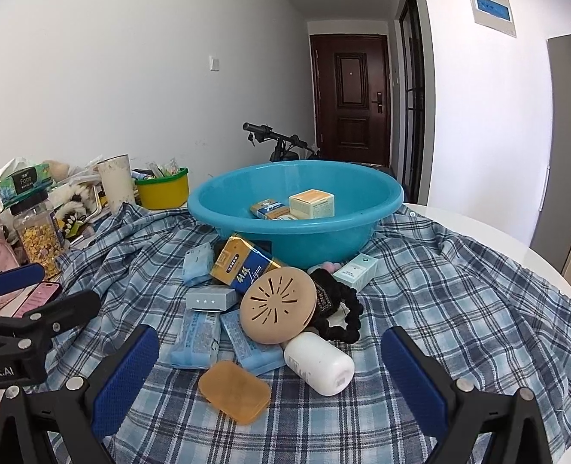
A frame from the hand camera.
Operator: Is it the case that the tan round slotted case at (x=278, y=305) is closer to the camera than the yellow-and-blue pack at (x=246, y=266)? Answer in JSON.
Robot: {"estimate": true}
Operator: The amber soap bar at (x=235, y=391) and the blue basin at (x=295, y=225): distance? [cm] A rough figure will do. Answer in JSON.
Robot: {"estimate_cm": 18}
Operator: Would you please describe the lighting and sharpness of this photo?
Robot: The scene is brightly and evenly lit, and the objects on the table look clear.
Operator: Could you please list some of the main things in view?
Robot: Basin, small boxes, blue packets, round disc, checked cloth, door
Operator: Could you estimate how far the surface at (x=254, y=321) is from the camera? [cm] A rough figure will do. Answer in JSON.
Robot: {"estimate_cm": 23}
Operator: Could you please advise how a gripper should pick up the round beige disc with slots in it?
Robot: Grip it gently by opposite edges of its rim and lift it slowly so the items touching it aren't disturbed.
